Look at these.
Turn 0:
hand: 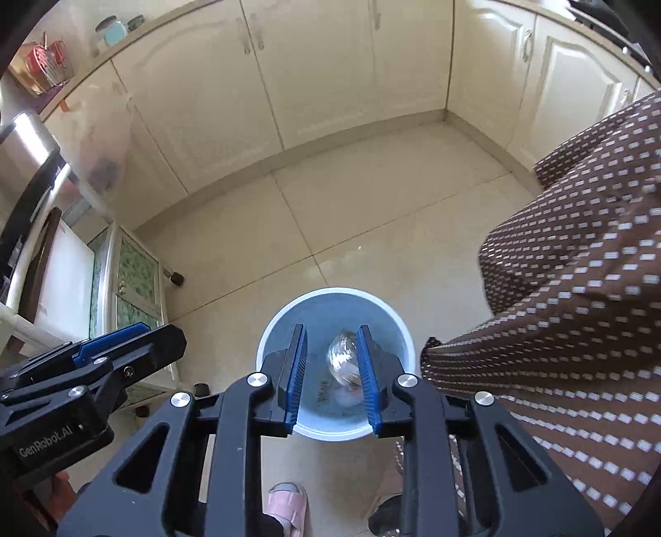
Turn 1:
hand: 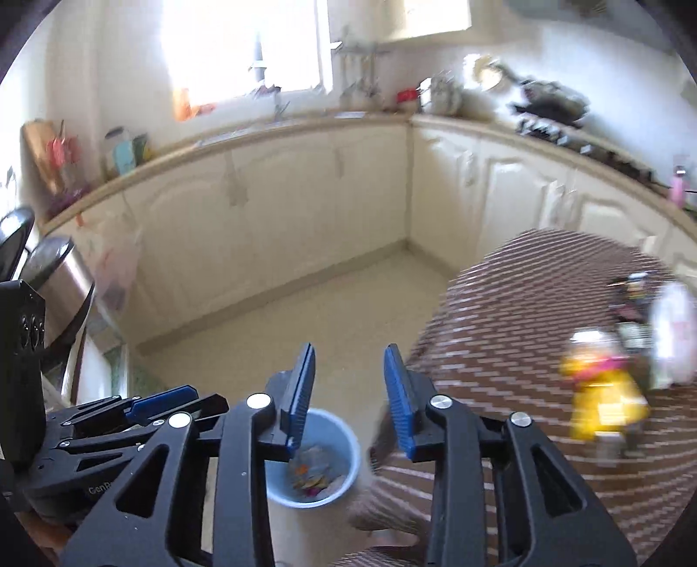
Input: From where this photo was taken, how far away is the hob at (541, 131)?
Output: about 0.767 meters
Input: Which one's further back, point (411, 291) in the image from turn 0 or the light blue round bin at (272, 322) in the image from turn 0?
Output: point (411, 291) in the image from turn 0
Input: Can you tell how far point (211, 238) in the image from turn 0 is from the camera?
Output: about 0.870 meters
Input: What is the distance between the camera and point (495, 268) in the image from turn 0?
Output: about 0.263 meters
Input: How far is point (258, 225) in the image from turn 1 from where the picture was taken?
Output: about 1.045 meters
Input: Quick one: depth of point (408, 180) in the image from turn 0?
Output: about 0.889 meters
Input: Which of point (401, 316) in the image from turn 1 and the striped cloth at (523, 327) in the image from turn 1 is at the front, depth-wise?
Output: the striped cloth at (523, 327) in the image from turn 1
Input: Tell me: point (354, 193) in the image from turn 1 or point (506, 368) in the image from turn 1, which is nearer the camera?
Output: point (506, 368) in the image from turn 1
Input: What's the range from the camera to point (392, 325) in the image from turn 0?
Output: about 0.389 meters
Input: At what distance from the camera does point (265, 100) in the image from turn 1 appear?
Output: about 1.183 meters
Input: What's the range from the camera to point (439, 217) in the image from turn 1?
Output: about 1.251 meters
